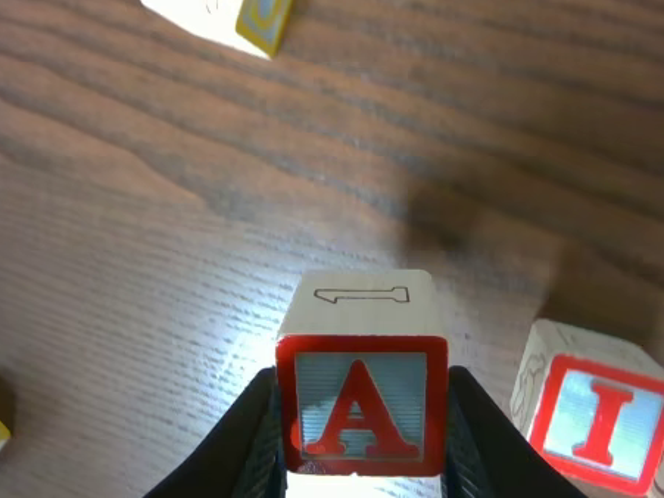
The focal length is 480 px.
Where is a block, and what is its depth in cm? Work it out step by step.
Location: (362, 349)
Edge pixels: (277, 372), (446, 372)
Size in the image = 446 - 277 = 169 px
Real size ~ 2.9 cm
Depth = focal length * real size / size in the image = 480 * 2.9 / 169 = 8.2 cm
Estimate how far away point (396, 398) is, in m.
0.082
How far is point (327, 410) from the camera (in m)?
0.083
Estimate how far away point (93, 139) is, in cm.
17.1
